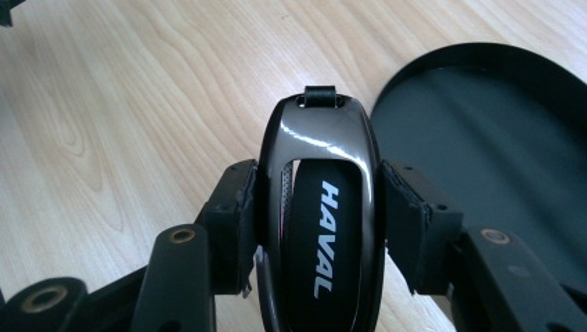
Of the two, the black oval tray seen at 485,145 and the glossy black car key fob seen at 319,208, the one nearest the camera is the glossy black car key fob.
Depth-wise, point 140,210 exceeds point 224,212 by 6.5 inches.
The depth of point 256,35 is 10.3 inches.
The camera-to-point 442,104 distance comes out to 9.1 inches.
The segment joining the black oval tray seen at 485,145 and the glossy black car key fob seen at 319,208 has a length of 7.6 inches.
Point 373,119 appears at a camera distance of 9.1 inches.
